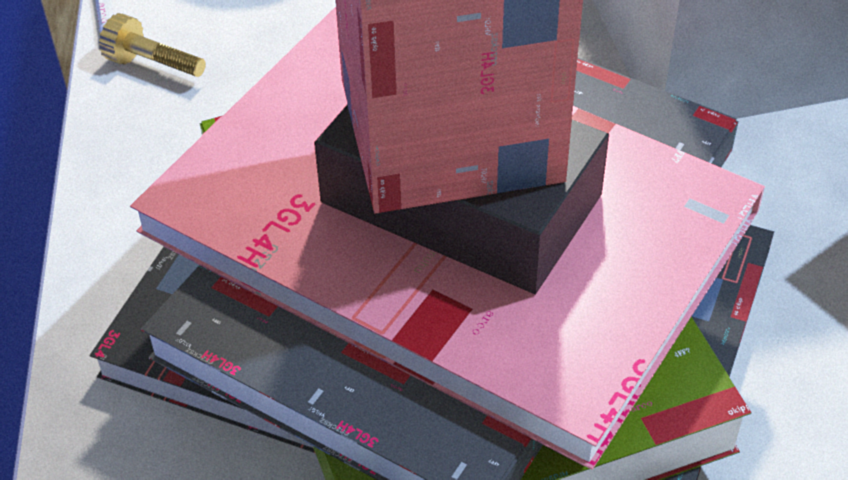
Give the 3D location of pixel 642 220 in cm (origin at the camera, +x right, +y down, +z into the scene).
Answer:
(8.1, -0.7, 51.5)

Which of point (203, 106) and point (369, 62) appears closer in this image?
point (369, 62)

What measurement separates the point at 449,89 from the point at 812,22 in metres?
0.253

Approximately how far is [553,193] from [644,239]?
5.0 cm

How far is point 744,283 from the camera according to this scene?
0.573 m

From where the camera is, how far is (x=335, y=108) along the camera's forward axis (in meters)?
0.556

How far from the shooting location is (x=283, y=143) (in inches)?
21.40

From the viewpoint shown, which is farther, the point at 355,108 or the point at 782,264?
the point at 782,264

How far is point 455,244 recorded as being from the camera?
496 mm

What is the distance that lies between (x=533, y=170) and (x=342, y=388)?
102 millimetres

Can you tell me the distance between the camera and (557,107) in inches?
17.79

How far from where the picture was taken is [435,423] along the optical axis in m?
0.477

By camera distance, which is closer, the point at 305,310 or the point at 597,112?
the point at 305,310

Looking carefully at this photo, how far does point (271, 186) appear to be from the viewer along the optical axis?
20.82 inches

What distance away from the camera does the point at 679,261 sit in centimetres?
50.2

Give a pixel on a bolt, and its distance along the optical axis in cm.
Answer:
(132, 43), 67.6 cm

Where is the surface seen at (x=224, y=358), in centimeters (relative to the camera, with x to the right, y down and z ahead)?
(-7.1, 4.2, 49.6)

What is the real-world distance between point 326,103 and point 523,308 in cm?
12.9
